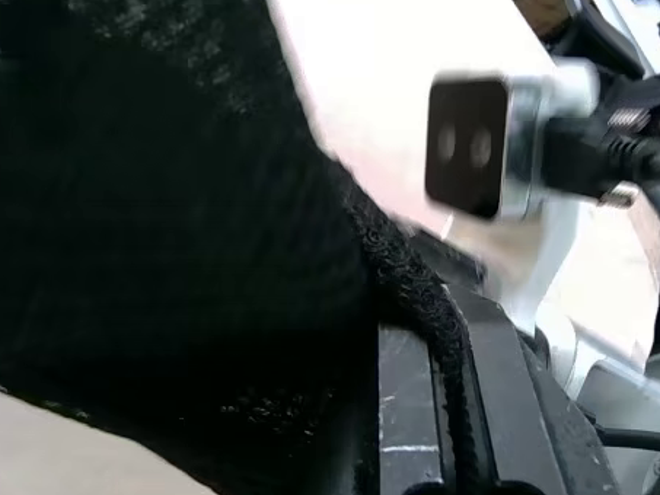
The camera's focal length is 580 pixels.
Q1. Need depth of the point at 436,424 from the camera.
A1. 6.0 cm

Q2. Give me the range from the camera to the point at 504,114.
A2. 13.6 cm

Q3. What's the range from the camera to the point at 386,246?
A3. 7.4 cm

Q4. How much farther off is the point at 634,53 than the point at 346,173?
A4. 104.0 cm

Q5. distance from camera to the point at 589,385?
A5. 19.0 cm

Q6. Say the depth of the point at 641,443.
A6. 18.1 cm

